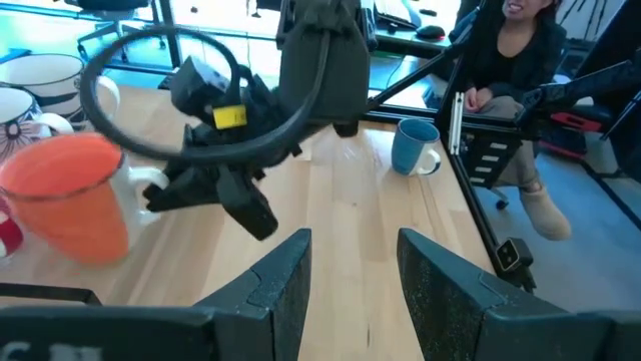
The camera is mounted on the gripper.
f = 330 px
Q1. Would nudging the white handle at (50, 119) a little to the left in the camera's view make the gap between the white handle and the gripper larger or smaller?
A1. Larger.

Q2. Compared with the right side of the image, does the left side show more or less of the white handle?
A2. More.

